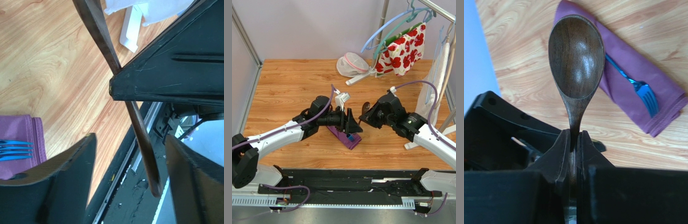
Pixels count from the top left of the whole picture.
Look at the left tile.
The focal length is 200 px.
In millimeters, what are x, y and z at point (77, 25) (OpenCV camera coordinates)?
(-57, -143, 339)

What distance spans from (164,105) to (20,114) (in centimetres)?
30.8

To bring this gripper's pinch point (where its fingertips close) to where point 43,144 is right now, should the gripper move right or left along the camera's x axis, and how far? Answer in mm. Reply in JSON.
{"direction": "left", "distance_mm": 98}

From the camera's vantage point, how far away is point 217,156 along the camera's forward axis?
63.1 centimetres

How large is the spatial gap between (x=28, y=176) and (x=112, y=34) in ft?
1.177

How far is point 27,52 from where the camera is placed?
282 millimetres

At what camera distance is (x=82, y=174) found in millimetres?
110

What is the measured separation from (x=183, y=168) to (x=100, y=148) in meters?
0.253

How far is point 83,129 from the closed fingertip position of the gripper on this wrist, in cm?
18.5

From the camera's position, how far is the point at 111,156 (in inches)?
13.97

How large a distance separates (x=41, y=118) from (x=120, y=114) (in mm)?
147

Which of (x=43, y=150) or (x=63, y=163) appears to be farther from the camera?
(x=43, y=150)

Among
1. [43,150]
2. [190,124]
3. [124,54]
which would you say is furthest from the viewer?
[190,124]

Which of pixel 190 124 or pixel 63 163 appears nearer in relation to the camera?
pixel 63 163

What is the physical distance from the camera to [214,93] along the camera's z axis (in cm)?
10.6

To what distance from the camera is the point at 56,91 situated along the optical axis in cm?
30.3

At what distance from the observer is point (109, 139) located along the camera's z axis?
0.357 metres

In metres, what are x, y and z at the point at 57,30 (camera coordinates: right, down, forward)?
(-0.081, -0.124, 0.316)

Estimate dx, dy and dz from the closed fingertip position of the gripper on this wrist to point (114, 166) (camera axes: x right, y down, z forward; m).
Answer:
(-0.010, 0.076, 0.210)

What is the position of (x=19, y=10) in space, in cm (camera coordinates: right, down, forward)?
(-12.3, -13.5, 28.2)

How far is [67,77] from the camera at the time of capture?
0.318 meters

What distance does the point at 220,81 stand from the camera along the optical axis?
0.104 metres

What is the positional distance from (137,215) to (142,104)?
0.714ft

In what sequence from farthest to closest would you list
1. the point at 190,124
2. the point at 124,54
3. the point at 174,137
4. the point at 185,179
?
the point at 190,124 > the point at 124,54 > the point at 174,137 > the point at 185,179

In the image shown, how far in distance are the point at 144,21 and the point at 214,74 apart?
0.366 metres

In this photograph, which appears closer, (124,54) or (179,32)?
(179,32)

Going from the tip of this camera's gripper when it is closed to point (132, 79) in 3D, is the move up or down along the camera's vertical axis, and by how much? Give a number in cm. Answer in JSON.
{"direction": "up", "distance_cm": 3.7}
